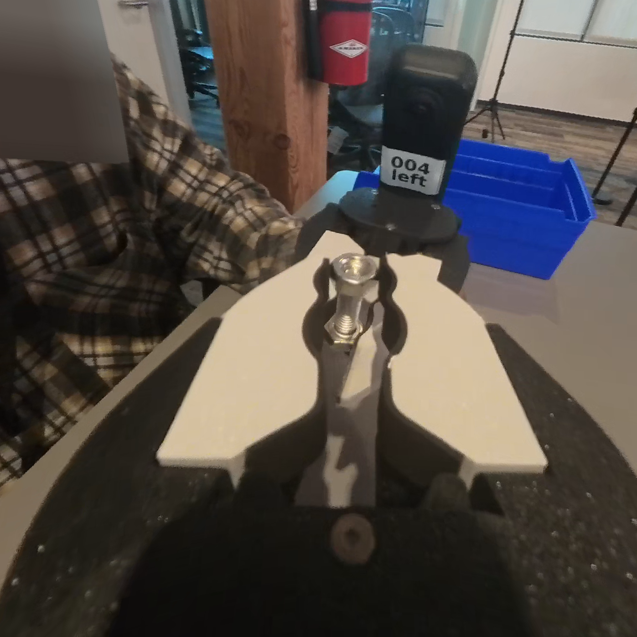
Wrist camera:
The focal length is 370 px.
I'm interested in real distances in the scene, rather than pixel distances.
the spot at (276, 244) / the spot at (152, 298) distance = 157 mm.
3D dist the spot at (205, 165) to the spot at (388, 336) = 399 mm.
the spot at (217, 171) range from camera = 428 mm.
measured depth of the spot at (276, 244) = 372 mm.
